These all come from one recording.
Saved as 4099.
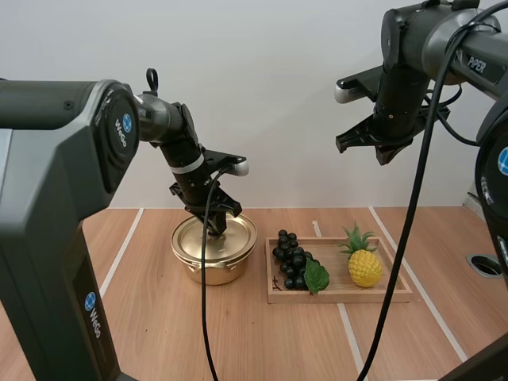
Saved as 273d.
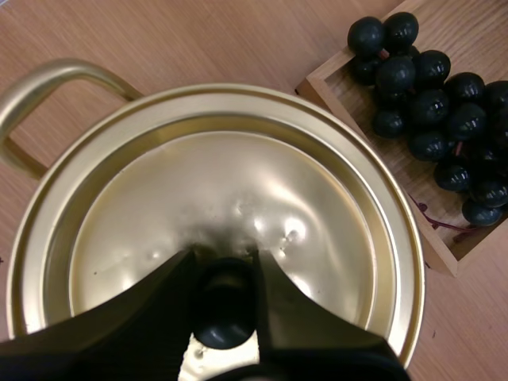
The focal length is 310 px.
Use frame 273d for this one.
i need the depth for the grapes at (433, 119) 16.9 centimetres.
